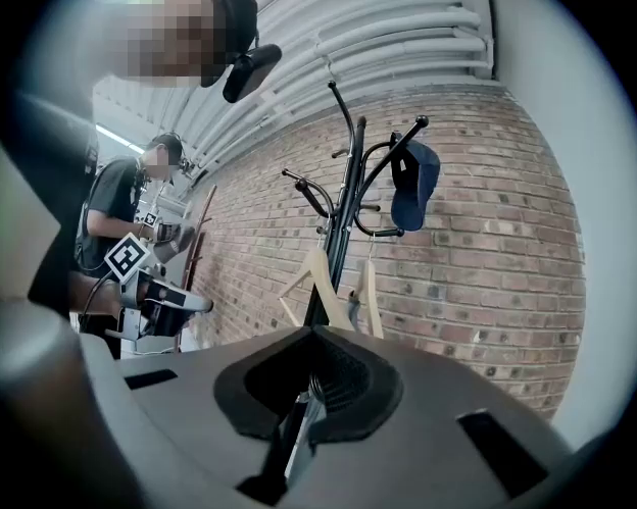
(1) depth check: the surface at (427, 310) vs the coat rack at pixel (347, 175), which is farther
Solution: The surface at (427, 310).
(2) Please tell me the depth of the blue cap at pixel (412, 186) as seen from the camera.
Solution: Around 37.7 cm.
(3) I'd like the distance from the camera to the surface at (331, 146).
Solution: Around 80.6 cm.
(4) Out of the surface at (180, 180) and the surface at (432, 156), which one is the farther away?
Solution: The surface at (180, 180).
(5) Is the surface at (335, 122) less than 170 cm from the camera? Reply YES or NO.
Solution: YES.
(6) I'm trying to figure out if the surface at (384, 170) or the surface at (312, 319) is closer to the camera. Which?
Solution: The surface at (312, 319).
